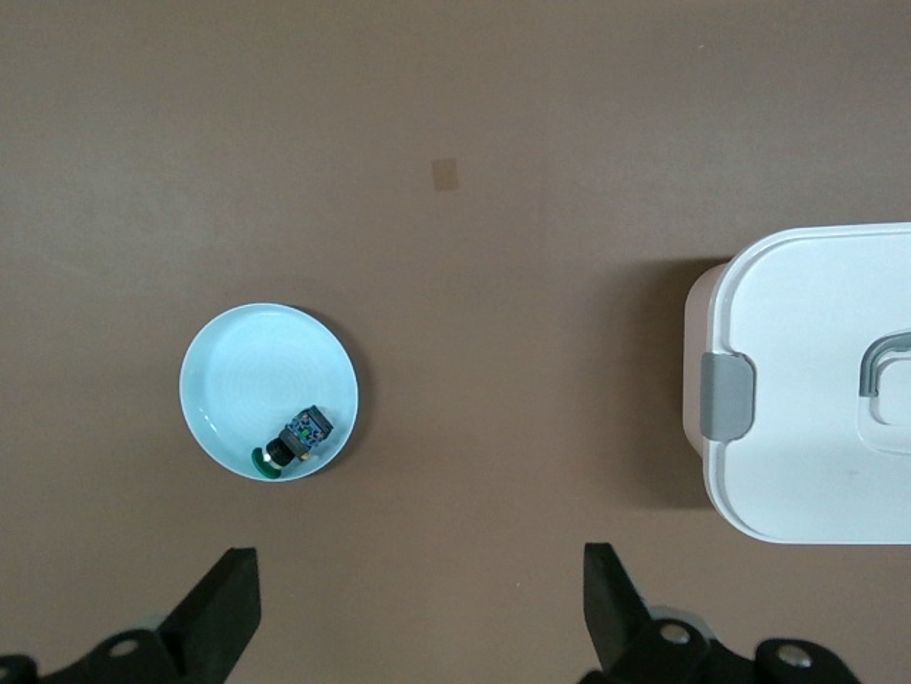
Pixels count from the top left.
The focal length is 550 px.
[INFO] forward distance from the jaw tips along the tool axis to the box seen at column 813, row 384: 232mm.
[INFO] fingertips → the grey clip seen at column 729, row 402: 311mm.
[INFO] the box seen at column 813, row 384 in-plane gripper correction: Right by 264mm; up by 16mm.
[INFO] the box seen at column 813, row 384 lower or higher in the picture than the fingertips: Higher.
